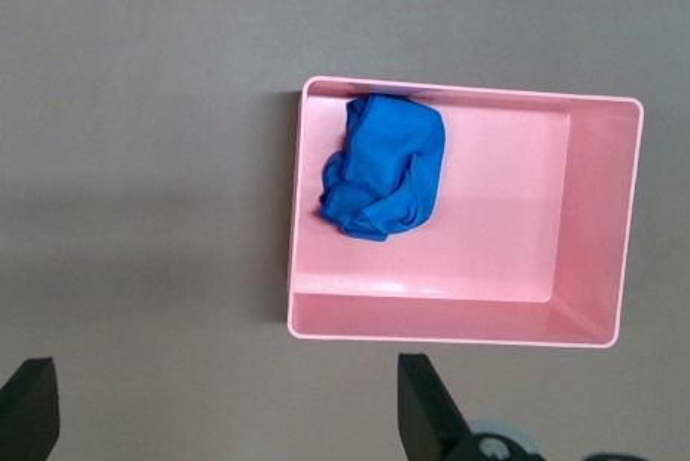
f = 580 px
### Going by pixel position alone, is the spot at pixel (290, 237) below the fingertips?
no

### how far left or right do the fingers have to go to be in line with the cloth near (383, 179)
right by 5.3 in

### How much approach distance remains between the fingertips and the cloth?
16.5 in

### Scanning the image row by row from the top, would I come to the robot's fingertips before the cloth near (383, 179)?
no

